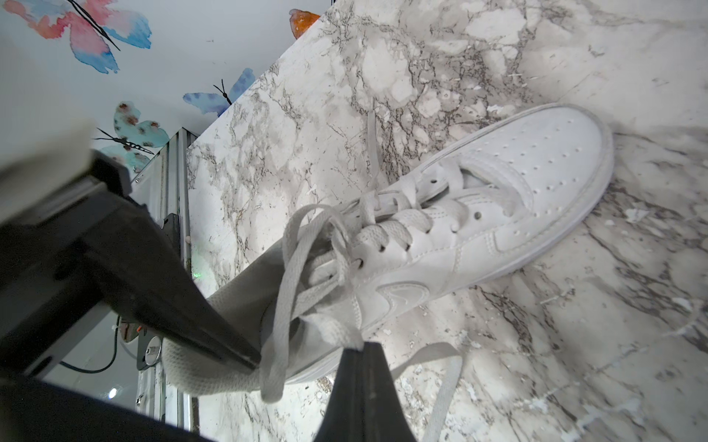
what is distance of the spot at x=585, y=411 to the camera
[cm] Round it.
14 centimetres
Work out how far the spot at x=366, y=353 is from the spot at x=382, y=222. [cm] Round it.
6 centimetres
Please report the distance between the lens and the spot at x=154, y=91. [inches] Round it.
18 inches
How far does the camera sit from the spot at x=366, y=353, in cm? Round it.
9 centimetres
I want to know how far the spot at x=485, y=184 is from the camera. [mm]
133 millimetres
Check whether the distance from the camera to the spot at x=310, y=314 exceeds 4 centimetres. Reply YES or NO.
YES
